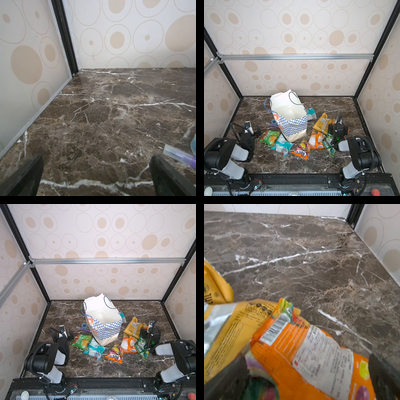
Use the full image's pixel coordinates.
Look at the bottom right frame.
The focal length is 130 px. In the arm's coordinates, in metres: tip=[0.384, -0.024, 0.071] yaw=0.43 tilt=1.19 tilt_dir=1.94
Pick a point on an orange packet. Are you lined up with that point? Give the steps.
Orange packet: at (304, 353)
Going straight down, the gripper lands at: (305, 366)
Error right in the picture: about -0.002 m
Error up in the picture: about 0.010 m
Picture right, in the arm's axes = (cos(yaw), sin(yaw)) = (cos(0.43), sin(0.43)) = (0.909, 0.417)
Picture up, in the arm's axes = (-sin(yaw), cos(yaw)) = (-0.417, 0.909)
Move = error right * picture right + error up * picture up = -0.002 * (0.909, 0.417) + 0.010 * (-0.417, 0.909) = (-0.006, 0.008) m
Target = tip + move = (0.384, -0.024) + (-0.006, 0.008) = (0.378, -0.016) m
Distance to move = sqrt((-0.006)^2 + 0.008^2) = 0.010 m
Lined up (within 0.02 m)? 0.010 < 0.02, so yes
